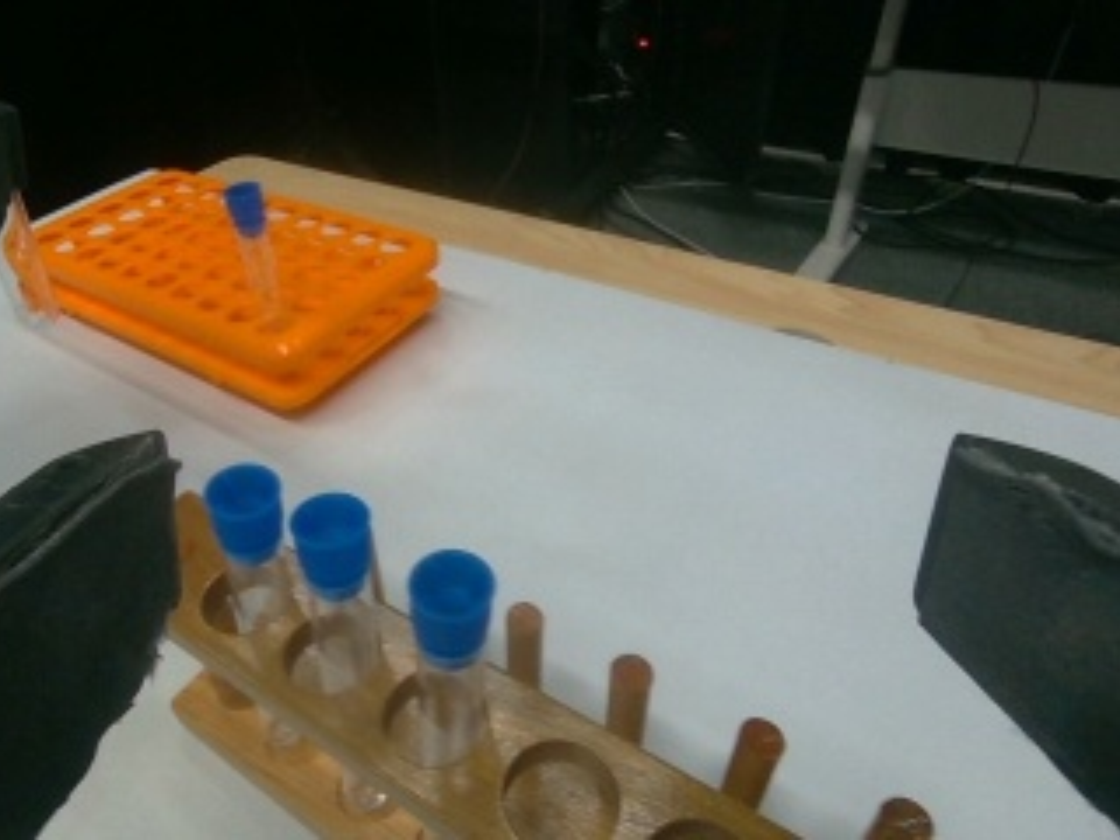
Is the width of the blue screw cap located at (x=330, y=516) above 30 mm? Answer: no
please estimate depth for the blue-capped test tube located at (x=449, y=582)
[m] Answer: Along the camera's viewing axis, the blue-capped test tube located at (x=449, y=582) is 0.145 m out.
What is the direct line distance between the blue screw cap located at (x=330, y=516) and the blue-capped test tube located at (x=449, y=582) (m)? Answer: The 3D distance between the blue screw cap located at (x=330, y=516) and the blue-capped test tube located at (x=449, y=582) comes to 0.030 m.
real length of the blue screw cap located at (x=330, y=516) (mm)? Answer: From one end to the other, the blue screw cap located at (x=330, y=516) is roughly 22 mm.
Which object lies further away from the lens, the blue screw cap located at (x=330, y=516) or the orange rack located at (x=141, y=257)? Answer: Ranking the blue screw cap located at (x=330, y=516) and the orange rack located at (x=141, y=257) by depth, the farther comes out as the orange rack.
